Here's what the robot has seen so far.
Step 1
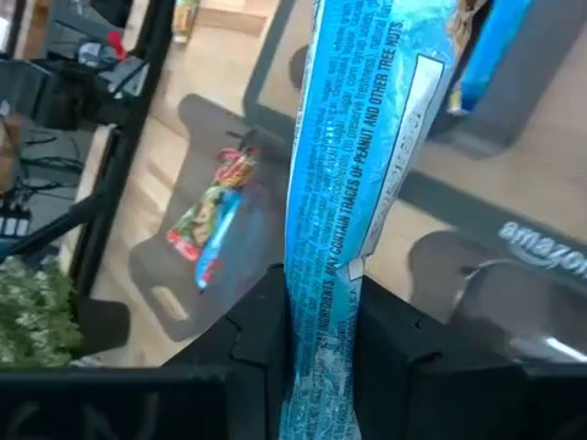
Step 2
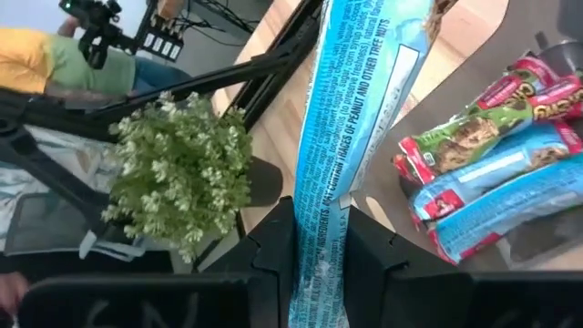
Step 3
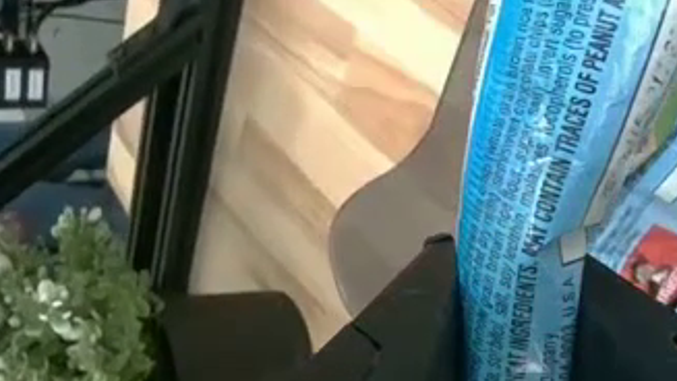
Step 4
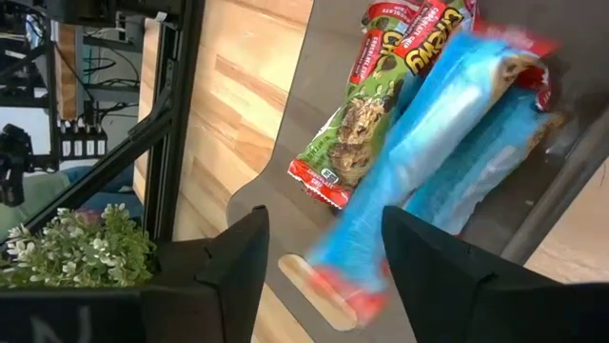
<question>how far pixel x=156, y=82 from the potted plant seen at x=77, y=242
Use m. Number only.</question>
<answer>0.242</answer>
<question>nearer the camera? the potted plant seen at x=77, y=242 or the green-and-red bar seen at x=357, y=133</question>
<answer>green-and-red bar</answer>
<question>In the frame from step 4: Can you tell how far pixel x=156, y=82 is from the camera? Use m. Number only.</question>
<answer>0.419</answer>
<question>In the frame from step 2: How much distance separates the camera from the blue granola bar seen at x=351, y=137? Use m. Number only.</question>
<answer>0.075</answer>
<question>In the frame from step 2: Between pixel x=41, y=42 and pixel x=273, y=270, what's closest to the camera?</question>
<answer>pixel x=273, y=270</answer>
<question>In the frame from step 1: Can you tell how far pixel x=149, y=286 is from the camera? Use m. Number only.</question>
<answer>0.396</answer>
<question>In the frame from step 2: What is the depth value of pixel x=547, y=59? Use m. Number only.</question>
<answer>0.215</answer>
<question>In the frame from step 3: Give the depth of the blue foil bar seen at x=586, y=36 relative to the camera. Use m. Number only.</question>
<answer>0.071</answer>
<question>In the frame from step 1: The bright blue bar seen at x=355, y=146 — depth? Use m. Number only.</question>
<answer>0.075</answer>
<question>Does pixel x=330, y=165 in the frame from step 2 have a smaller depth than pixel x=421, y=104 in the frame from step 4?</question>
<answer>Yes.</answer>
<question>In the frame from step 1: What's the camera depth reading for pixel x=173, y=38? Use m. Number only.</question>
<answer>0.566</answer>
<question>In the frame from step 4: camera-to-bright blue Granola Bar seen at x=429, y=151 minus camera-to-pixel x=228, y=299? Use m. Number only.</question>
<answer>0.077</answer>
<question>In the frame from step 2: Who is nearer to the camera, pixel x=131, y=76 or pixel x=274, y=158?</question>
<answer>pixel x=274, y=158</answer>
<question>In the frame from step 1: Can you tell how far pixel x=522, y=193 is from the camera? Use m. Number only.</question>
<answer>0.243</answer>
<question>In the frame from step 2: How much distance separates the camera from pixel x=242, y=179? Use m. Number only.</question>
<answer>0.315</answer>
